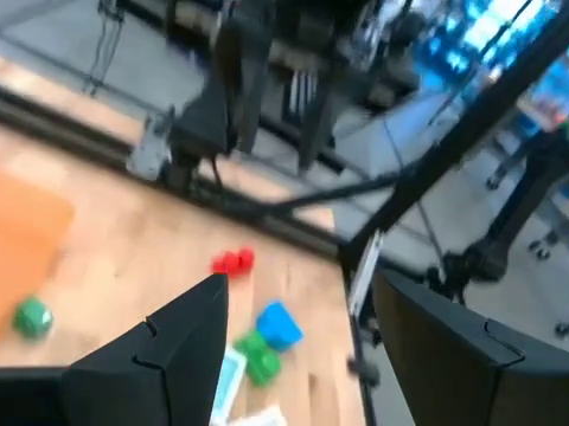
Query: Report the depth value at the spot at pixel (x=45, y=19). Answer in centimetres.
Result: It's roughly 241.7 cm from the lens.
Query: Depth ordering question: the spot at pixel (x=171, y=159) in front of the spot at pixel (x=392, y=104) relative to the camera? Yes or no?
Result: no
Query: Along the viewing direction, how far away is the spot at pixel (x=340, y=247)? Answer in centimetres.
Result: It's about 77.6 cm away.
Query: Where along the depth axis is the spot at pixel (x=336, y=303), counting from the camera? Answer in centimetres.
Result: Maybe 68.0 cm.
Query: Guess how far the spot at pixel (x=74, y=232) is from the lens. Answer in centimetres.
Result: That's 49.9 cm.
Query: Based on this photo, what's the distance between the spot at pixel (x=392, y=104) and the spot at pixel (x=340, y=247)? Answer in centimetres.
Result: Around 50.1 cm, point to point.
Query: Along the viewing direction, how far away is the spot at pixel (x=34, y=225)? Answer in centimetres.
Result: Close to 46.3 cm.
